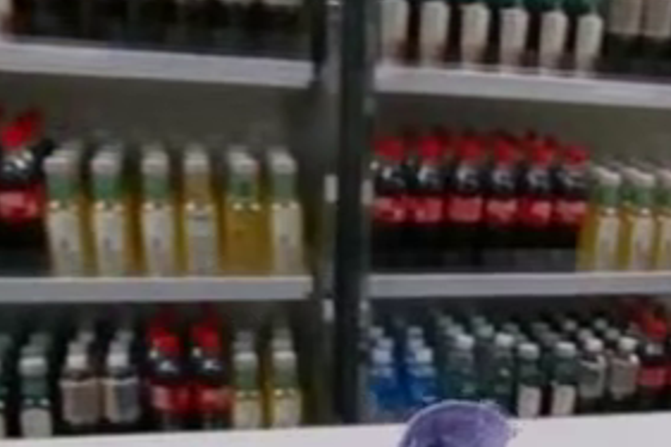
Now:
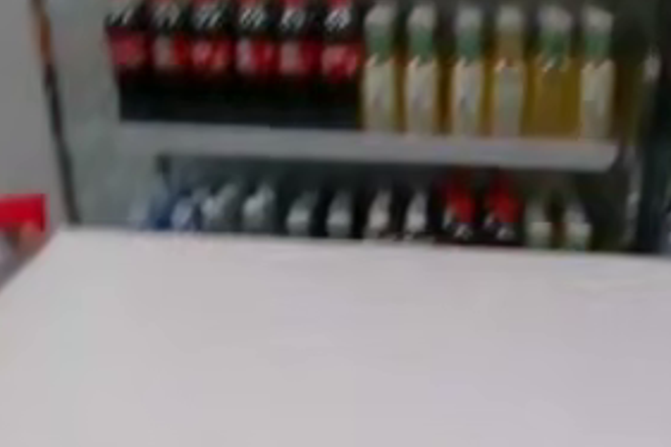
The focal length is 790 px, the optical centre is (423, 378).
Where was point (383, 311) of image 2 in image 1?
out of view
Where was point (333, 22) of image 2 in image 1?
[8, 166]
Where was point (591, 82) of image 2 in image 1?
[281, 219]
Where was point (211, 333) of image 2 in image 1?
out of view
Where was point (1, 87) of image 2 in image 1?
out of view
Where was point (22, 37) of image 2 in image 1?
out of view
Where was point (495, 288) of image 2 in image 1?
out of view
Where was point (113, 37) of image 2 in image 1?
out of view
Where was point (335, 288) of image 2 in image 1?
out of view
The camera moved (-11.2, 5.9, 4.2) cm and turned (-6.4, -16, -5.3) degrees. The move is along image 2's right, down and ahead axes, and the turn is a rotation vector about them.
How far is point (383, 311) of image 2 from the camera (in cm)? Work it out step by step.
Same point in image 1: out of view, so can't triangulate
Depth ≈ 51.9 cm
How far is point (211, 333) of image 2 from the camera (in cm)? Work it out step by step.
Same point in image 1: out of view, so can't triangulate
Depth ≈ 48.3 cm
